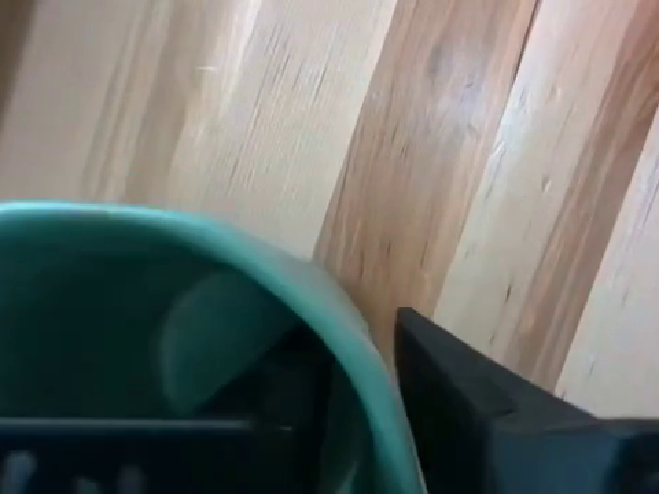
Operator: What's the camera depth reading for the point at (276, 45) (inches)? A rough figure will do.
Robot: 6 in.
Operator: Roughly how far is the point at (376, 44) from the point at (338, 104) in the actual scene (inches)? A rough figure will do.
Robot: 1 in.
Operator: What's the camera depth reading for the point at (434, 120) (inches)? A rough figure will do.
Robot: 6 in.
Operator: For this image, determine the depth of the point at (338, 104). Report lengths in inches. A rough figure will do.
Robot: 6 in.
Operator: Tell me how far into the scene the point at (376, 44) sits, measured from the camera. Report lengths in inches. A rough figure will do.
Robot: 6 in.
